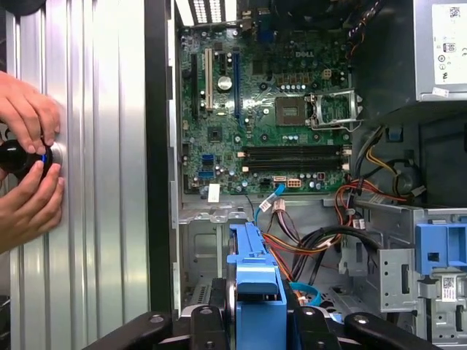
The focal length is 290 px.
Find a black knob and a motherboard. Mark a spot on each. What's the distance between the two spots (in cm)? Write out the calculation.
Black knob: pixel (17, 162), depth ≈ 38.8 cm
Motherboard: pixel (250, 138), depth ≈ 41.9 cm
Gap across the image ≈ 32.1 cm
Depth gap = 41.9 - 38.8 = 3.1 cm
Straight-line distance = √(gap across the image² + depth gap²) = √(32.1² + 3.1²) = 32.2 cm
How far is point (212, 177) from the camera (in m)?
0.42
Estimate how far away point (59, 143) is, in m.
0.44
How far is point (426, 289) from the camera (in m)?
0.27
